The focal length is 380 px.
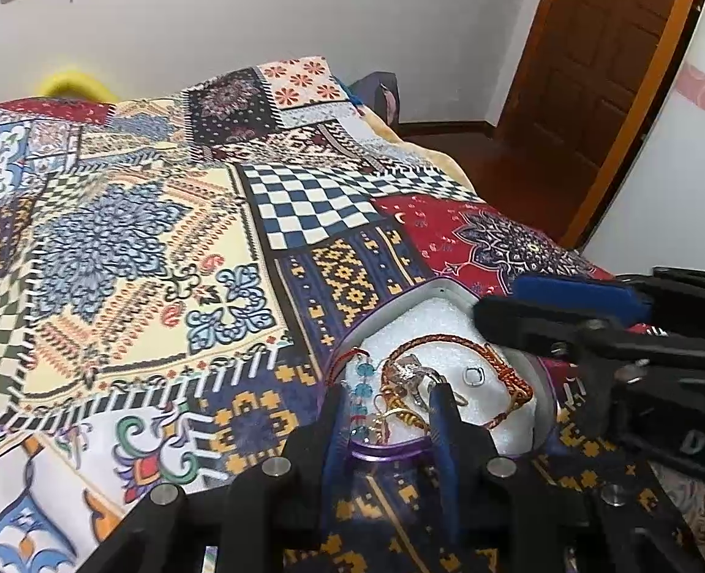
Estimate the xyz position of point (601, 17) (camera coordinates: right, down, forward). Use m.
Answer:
(1.084, -1.264, 1.101)

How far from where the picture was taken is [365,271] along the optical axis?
0.23 meters

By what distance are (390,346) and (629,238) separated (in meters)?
1.14

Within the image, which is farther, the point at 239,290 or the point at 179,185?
the point at 179,185

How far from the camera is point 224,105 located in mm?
553

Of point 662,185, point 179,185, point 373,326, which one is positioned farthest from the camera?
point 662,185

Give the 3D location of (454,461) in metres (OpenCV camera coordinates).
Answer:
(0.023, 0.041, 0.080)

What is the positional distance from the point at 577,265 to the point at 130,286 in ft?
1.04

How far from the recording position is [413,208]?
0.28 metres

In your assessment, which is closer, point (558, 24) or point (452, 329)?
point (452, 329)

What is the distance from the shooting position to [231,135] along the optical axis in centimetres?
52.5

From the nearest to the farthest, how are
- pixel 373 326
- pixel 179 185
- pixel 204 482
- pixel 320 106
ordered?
1. pixel 204 482
2. pixel 373 326
3. pixel 179 185
4. pixel 320 106

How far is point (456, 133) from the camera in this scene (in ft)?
6.40

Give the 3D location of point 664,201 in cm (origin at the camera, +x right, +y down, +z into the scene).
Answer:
(88.4, -25.8, 78.4)

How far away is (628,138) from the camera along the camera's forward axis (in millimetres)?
794

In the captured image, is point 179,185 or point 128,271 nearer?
point 128,271

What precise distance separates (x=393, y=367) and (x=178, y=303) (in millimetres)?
128

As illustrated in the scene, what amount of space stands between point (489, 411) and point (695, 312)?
99 mm

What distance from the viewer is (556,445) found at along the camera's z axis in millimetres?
152

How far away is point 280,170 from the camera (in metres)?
0.31

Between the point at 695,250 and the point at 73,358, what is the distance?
1.26m

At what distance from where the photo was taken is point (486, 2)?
4.432ft

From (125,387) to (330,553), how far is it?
0.415 ft
